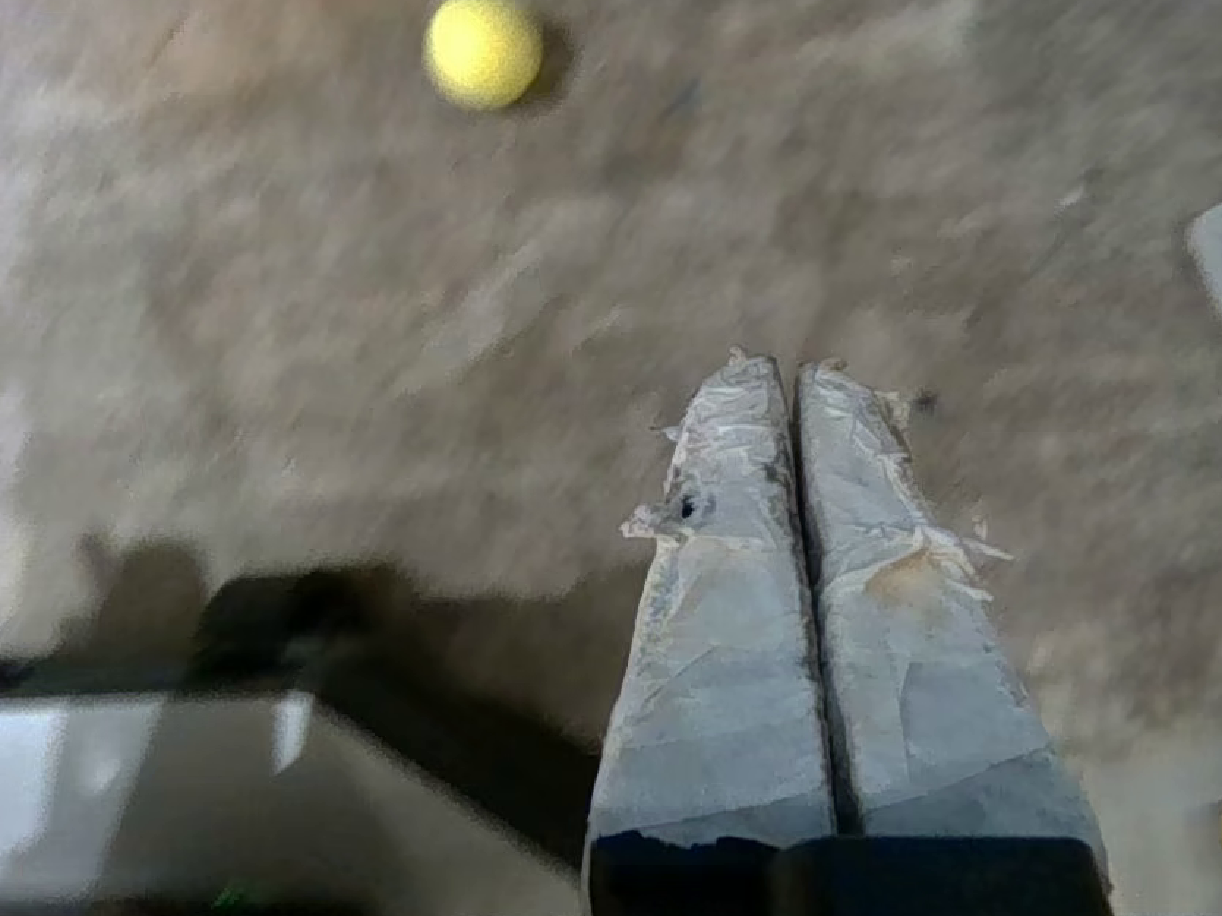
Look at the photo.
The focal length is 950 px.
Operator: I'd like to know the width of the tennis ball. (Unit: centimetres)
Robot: 6.6 centimeters
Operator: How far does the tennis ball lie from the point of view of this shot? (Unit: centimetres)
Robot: 55.3 centimeters
